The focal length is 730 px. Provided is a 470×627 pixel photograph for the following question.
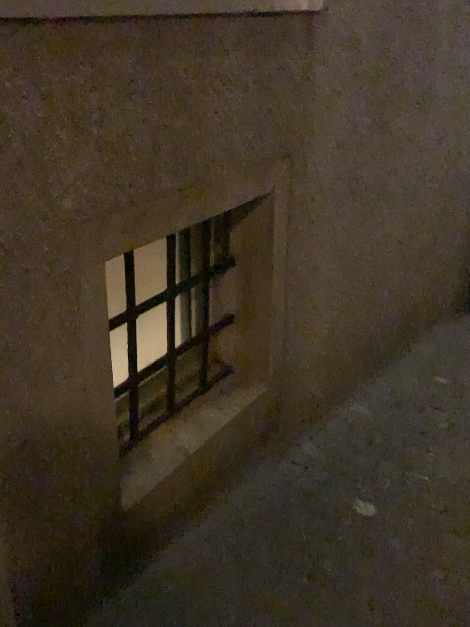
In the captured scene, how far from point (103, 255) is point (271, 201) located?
85cm

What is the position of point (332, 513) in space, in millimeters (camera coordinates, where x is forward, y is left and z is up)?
(2453, -333, -678)

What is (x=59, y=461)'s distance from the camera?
1.62 meters

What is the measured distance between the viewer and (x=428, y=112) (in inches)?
143

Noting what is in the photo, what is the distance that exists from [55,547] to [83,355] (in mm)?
460

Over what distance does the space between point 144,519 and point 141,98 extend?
1.13 meters

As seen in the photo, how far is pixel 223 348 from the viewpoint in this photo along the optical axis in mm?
2530

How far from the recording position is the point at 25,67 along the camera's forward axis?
1312 mm

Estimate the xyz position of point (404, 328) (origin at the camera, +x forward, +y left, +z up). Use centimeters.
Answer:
(409, -95, -8)

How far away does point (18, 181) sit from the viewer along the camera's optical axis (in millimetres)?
1347

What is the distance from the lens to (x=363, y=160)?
2946 mm

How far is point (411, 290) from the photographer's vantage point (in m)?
3.96

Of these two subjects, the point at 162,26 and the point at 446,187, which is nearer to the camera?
the point at 162,26

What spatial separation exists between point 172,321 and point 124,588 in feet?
2.52

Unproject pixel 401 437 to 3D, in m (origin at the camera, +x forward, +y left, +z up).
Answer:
(3.08, -0.70, -0.53)

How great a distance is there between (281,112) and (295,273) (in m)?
0.58

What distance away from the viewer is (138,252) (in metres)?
1.98

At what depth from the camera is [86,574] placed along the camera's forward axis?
176 centimetres

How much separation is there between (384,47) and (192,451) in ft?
5.82
